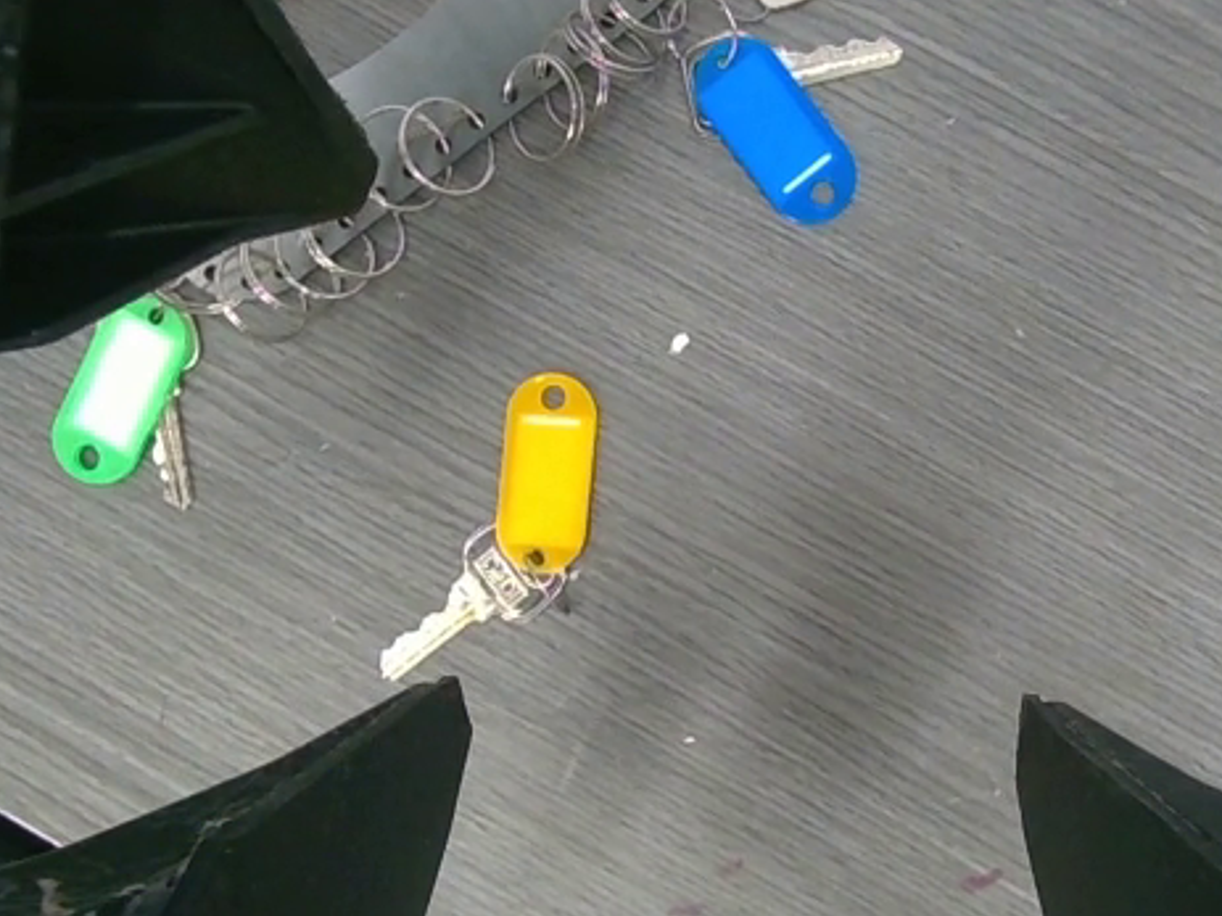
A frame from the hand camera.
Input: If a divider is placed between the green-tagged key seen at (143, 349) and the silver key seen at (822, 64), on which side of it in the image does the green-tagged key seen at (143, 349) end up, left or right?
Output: Left.
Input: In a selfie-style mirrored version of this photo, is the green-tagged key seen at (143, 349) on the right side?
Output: Yes.
